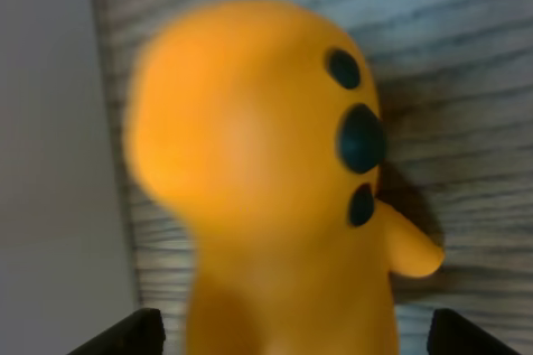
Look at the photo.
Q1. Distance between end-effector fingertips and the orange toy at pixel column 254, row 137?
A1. 2in away.

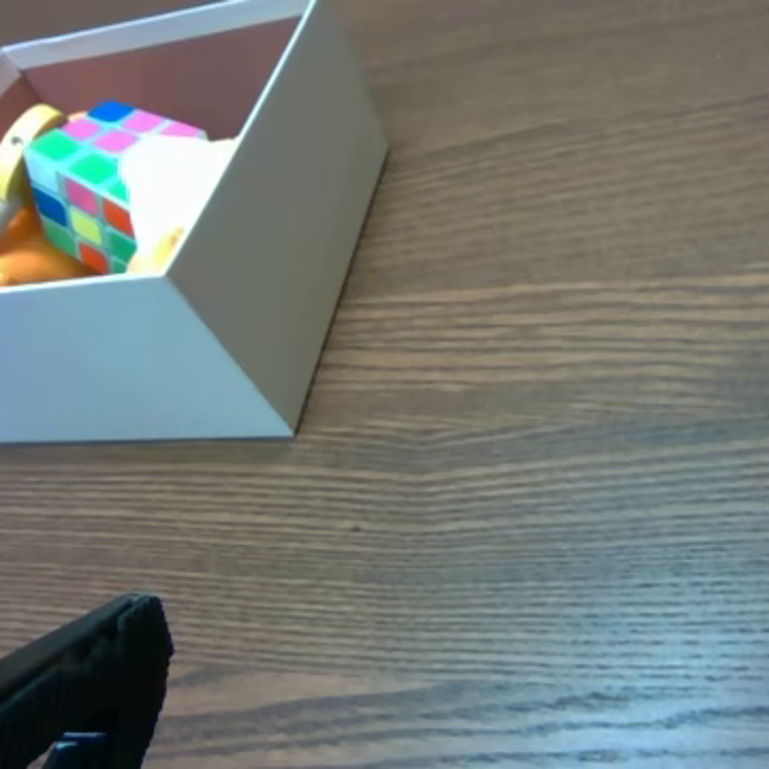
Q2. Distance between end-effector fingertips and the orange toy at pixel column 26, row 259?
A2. 12in away.

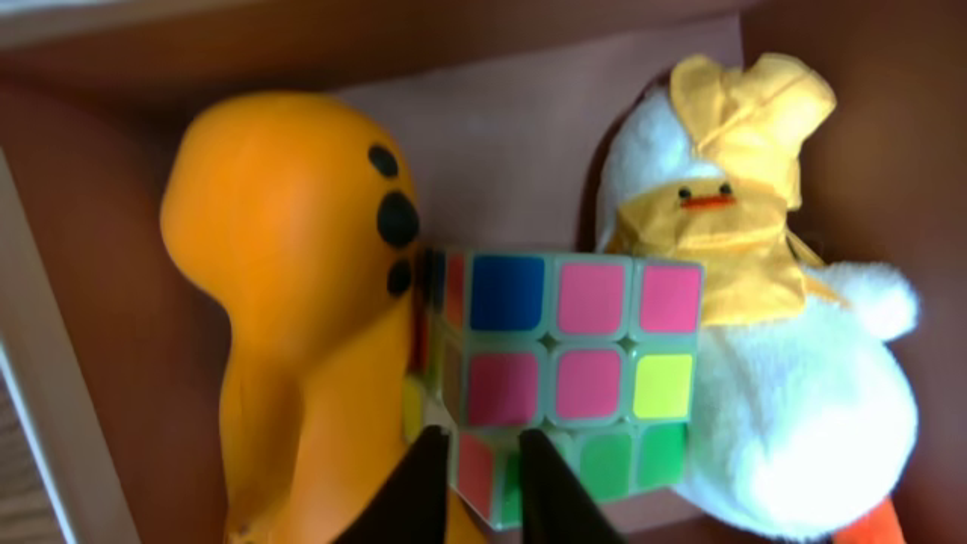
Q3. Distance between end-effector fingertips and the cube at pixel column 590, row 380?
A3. 1in away.

